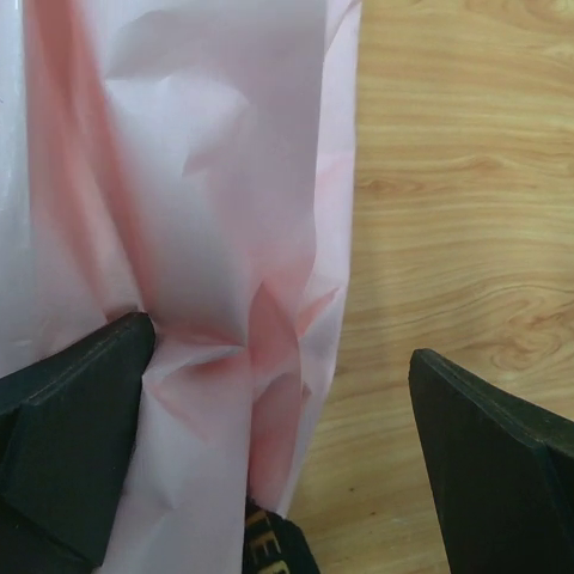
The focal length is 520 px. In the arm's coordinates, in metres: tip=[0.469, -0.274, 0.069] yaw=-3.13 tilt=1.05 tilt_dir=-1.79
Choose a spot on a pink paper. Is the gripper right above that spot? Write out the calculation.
Pink paper: pixel (53, 164)
Spot straight below the gripper: (269, 356)
Offset right in the picture ≈ -0.062 m
Offset up in the picture ≈ 0.050 m
Picture right, in the arm's axes = (cos(yaw), sin(yaw)) = (cos(-3.13), sin(-3.13)) = (-1.000, -0.012)
Picture up, in the arm's axes = (-sin(yaw), cos(yaw)) = (0.012, -1.000)
Move = offset right × picture right + offset up × picture up = -0.062 × (-1.000, -0.012) + 0.050 × (0.012, -1.000) = (0.063, -0.049) m
New position = tip + move = (0.469, -0.274) + (0.063, -0.049) = (0.532, -0.323) m
Length of the move = √(0.063² + (-0.049)²) = 0.080 m
Lined up (within 0.02 m)? 0.080 ≥ 0.02, so no
